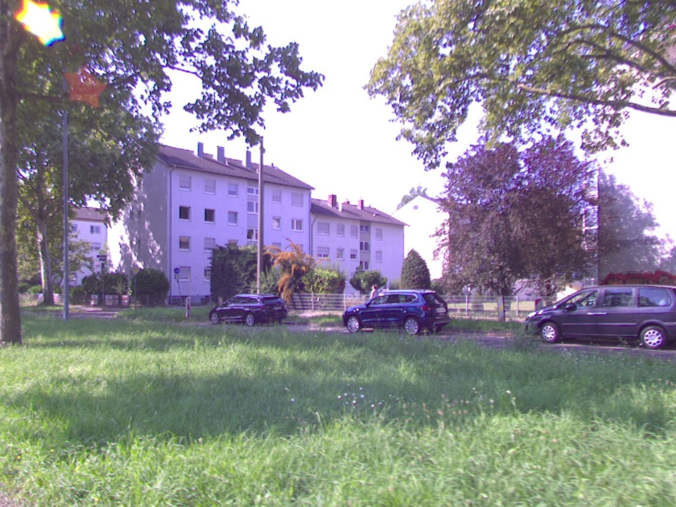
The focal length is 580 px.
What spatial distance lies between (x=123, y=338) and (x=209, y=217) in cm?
4839

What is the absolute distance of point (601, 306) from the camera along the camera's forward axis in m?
17.0

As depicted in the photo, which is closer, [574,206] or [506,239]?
[506,239]

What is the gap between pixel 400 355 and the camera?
816 centimetres

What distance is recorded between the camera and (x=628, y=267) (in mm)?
29509

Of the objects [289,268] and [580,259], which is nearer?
[580,259]

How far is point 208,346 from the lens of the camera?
9035mm

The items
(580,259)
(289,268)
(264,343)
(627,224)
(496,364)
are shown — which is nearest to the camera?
(496,364)

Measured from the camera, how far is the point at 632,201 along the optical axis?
97.0 feet

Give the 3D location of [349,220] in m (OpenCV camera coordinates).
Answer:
(1.32, -3.88, 70.76)

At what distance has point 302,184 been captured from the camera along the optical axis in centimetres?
6518

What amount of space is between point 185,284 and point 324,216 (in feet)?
65.4

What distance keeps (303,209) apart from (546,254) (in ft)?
132

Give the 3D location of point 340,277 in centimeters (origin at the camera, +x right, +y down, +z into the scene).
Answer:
(14, 161, 3995)

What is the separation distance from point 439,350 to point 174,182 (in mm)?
48102

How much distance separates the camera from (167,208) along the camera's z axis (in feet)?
173

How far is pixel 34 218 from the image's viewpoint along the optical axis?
157 feet

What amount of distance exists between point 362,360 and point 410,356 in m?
0.95

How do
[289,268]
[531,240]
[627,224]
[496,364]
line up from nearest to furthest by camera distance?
[496,364]
[627,224]
[531,240]
[289,268]

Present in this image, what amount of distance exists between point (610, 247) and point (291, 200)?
3928cm

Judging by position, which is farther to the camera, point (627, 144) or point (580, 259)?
point (627, 144)

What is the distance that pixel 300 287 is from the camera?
1480 inches

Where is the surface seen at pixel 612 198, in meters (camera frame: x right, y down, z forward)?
(13.08, -2.53, 28.23)
